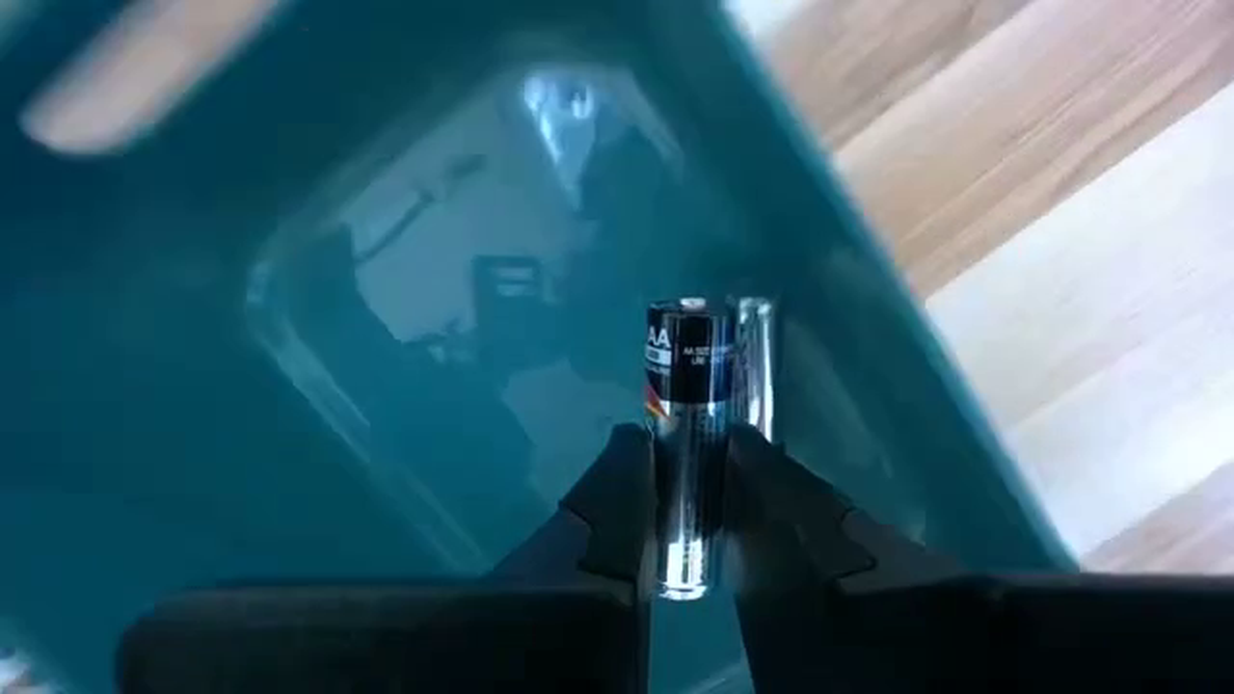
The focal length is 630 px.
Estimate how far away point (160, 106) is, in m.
0.149
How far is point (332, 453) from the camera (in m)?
0.171
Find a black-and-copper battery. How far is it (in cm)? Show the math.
Pixel: (691, 324)
Edges: (654, 449), (725, 449)
Span in the image = 725 − 654 = 71 px
Real span ≈ 1.1 cm
Depth = focal length × real span ÷ span in the image = 630 × 1.1 ÷ 71 = 9.8 cm
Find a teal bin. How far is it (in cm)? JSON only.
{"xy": [332, 286], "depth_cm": 15.9}
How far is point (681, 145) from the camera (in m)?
0.147
